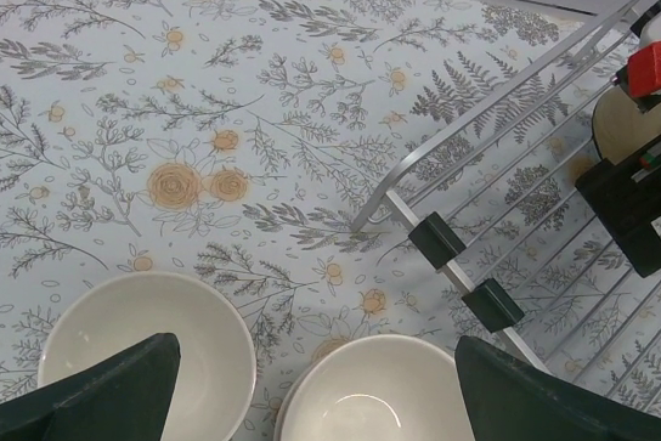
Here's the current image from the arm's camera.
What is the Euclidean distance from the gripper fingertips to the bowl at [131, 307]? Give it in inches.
about 7.3 in
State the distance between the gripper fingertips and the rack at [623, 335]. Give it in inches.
about 13.6 in
